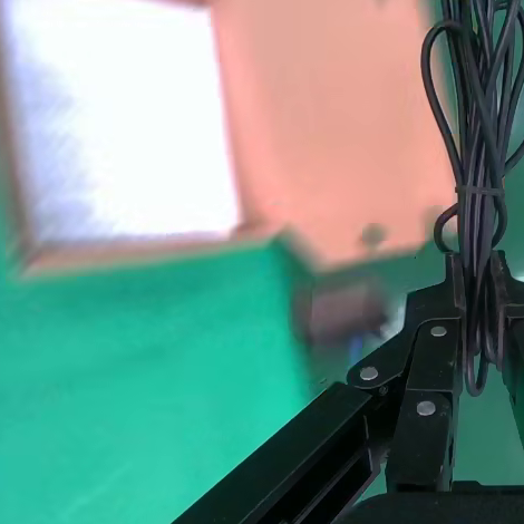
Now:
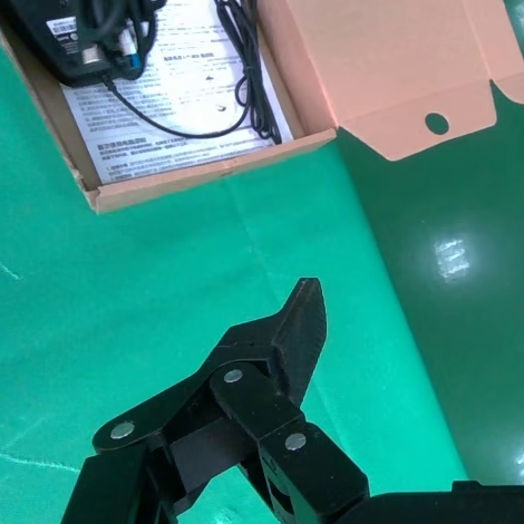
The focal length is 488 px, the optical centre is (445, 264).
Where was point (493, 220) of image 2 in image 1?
hidden
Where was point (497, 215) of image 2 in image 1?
hidden
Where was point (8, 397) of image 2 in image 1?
out of view
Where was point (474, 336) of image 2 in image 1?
hidden
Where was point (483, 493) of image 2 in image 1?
on the gripper
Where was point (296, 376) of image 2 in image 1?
on the gripper
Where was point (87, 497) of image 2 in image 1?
on the gripper
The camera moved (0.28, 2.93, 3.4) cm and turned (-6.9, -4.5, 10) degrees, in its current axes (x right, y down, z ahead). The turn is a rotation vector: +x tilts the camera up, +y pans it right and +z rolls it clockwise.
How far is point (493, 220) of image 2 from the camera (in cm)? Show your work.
Same point in image 1: hidden, so can't triangulate
Depth: about 56.8 cm
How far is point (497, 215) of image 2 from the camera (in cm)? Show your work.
Same point in image 1: hidden, so can't triangulate
Depth: about 57.4 cm
